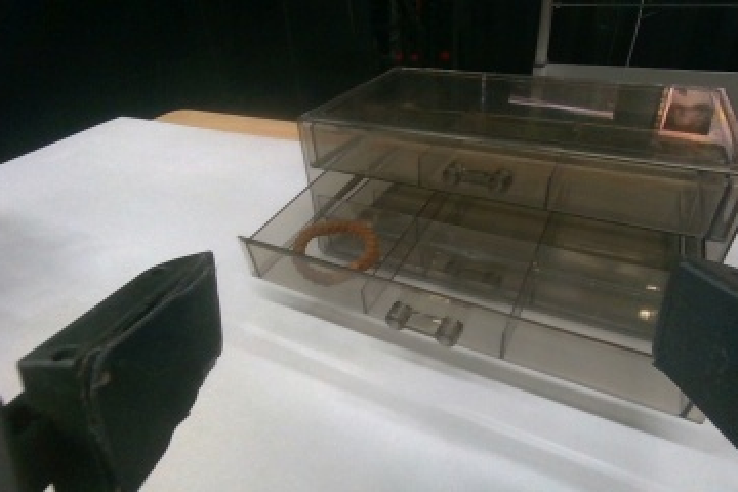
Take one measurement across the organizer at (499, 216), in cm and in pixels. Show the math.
Physical span ~ 23.3 cm
Opposite edges: (301, 138), (721, 259)
Apparent span = sqrt((721 - 301)**2 + (259 - 138)**2) = 437 px
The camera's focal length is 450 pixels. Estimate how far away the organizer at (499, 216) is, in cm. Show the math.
Distance = focal length * physical span / apparent span = 450 * 23.3 / 437 = 24.0 cm
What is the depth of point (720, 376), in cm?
7.5
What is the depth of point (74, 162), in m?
0.51
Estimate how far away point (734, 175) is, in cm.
18.3
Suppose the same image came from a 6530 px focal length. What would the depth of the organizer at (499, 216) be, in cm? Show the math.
Distance = focal length * physical span / apparent span = 6530 * 23.3 / 437 = 348.2 cm
